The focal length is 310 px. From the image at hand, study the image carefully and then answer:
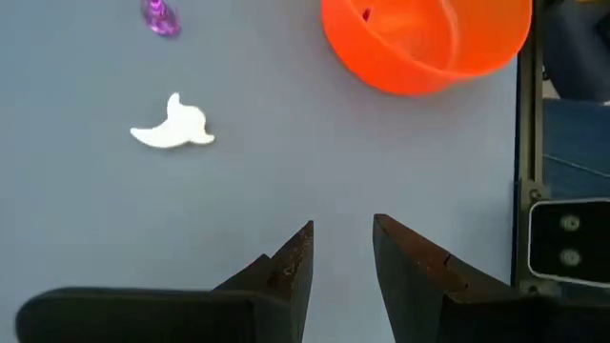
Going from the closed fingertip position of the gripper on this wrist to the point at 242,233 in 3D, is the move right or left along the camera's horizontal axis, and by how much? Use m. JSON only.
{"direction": "left", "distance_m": 0.041}

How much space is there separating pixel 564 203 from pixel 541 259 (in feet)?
0.107

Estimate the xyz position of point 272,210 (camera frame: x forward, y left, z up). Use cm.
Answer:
(15.4, 1.8, -1.8)

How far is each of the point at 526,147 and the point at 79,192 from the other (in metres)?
0.257

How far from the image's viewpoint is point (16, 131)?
0.132 meters

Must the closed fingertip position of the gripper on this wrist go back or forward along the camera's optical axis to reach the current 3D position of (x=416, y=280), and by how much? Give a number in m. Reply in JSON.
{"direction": "back", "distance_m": 0.040}

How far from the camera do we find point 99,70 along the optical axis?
5.72 inches

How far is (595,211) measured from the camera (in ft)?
0.490

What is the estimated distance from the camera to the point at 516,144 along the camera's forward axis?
0.206 metres

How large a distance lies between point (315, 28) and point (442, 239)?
14.4cm

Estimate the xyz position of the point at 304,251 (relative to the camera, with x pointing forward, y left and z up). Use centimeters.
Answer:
(7.6, 0.1, -1.9)

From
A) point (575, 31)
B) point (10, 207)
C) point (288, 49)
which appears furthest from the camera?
point (575, 31)

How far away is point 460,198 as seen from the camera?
18.5 centimetres

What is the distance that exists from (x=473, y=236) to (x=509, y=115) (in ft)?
0.295

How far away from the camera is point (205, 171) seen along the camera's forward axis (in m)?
0.149

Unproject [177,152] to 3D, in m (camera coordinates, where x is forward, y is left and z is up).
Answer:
(0.148, 0.062, 0.010)

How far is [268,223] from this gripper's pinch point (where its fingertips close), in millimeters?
52

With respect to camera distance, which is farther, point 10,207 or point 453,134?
point 453,134

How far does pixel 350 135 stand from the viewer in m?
0.174

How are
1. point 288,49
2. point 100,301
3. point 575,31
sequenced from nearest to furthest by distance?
point 100,301 < point 288,49 < point 575,31

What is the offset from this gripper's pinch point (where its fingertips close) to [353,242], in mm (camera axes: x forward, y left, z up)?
(53, -14, -17)

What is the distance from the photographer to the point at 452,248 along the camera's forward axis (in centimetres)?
17.7

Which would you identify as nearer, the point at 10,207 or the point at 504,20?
the point at 10,207

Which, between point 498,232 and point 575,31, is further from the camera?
point 575,31

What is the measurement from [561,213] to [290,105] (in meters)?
0.156

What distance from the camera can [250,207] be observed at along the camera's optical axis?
0.152m

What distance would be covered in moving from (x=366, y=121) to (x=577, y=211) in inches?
4.62
